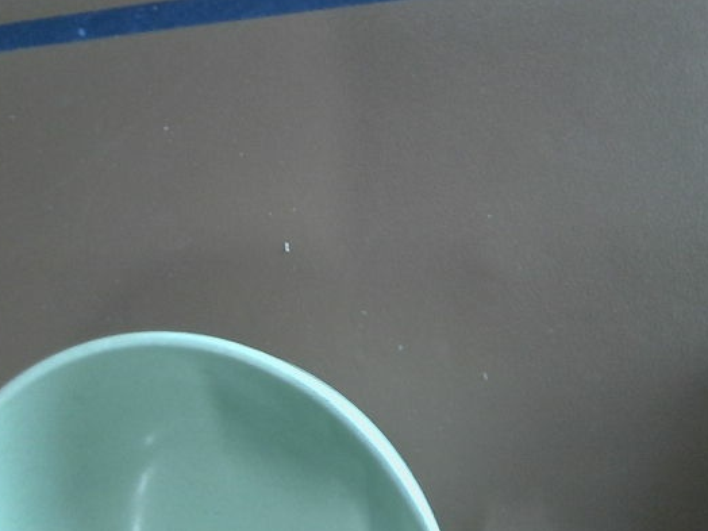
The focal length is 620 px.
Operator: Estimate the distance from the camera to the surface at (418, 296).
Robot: 7.3 inches
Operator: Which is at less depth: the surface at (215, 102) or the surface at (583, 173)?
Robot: The surface at (583, 173)
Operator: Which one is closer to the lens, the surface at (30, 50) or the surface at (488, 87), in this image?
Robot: The surface at (488, 87)
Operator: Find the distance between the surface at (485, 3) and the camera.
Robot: 7.3 inches
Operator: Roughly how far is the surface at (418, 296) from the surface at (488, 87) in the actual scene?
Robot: 2.6 inches
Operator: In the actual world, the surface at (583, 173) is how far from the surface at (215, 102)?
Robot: 4.6 inches
